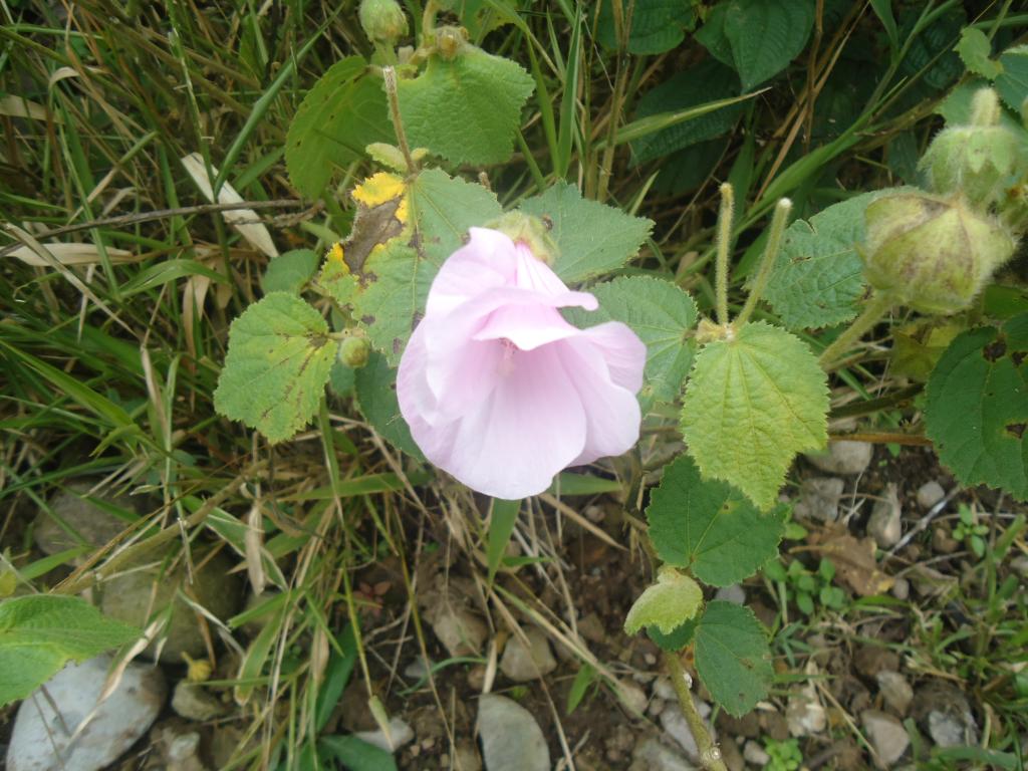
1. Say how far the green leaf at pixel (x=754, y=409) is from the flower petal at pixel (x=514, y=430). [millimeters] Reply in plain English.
~75 mm
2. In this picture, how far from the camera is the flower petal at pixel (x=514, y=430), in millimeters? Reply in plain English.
Maybe 346 mm.
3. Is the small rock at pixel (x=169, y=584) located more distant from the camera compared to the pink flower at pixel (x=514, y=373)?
Yes
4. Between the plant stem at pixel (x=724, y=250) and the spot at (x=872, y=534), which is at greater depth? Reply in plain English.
The spot at (x=872, y=534) is more distant.
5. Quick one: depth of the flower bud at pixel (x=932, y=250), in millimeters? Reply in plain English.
I'd say 310 mm.
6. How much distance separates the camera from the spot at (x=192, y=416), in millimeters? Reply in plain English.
About 564 mm from the camera.
